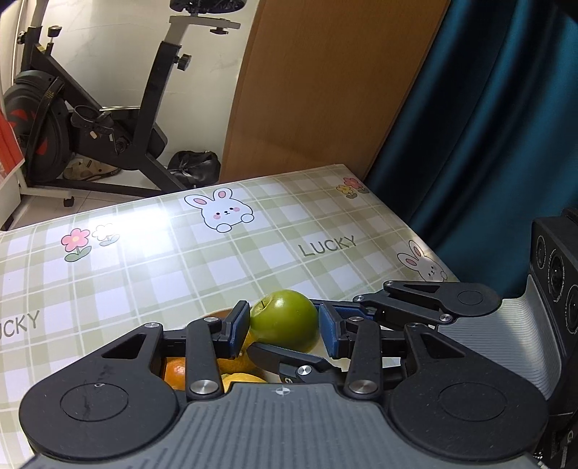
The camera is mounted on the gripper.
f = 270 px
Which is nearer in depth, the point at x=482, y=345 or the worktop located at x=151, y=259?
the point at x=482, y=345
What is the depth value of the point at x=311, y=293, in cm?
approximately 29.5cm
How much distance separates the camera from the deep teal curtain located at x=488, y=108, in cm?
approximately 31.3cm
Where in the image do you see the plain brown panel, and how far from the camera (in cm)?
x=325, y=83, 40.9cm
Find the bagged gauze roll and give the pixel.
I can't find the bagged gauze roll in this picture.
